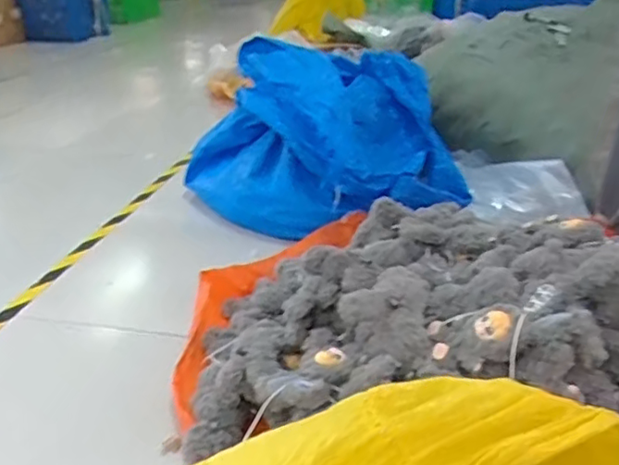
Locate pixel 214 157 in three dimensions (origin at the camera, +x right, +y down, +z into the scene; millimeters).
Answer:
(-296, -234, 1887)

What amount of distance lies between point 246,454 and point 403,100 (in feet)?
4.74

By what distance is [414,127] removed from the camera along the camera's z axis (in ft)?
5.91

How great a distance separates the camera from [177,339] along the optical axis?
4.230 feet

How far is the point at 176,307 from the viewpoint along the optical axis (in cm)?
162.5

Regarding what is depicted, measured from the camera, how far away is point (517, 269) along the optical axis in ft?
3.23

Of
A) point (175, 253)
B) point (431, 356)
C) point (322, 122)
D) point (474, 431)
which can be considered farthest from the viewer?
point (175, 253)

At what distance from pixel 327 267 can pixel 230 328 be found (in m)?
0.28

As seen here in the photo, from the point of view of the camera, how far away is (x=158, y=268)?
1694mm

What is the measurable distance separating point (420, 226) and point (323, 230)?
539 mm

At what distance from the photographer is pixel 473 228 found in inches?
44.82

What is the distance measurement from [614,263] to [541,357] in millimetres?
181

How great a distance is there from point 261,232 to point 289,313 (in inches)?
29.93

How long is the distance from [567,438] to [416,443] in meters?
0.10

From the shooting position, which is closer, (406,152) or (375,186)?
(375,186)

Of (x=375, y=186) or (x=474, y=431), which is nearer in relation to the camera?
(x=474, y=431)

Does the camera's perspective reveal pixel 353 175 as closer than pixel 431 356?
No

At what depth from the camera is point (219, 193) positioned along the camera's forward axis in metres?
1.86

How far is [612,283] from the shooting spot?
0.89 m

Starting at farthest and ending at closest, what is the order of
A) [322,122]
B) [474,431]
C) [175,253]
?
[175,253]
[322,122]
[474,431]

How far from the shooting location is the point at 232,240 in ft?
5.89

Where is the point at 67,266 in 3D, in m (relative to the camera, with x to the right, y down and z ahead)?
(-0.645, 0.090, 1.619)

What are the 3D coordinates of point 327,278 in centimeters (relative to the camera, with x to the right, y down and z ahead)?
(3.1, 8.2, 108.8)
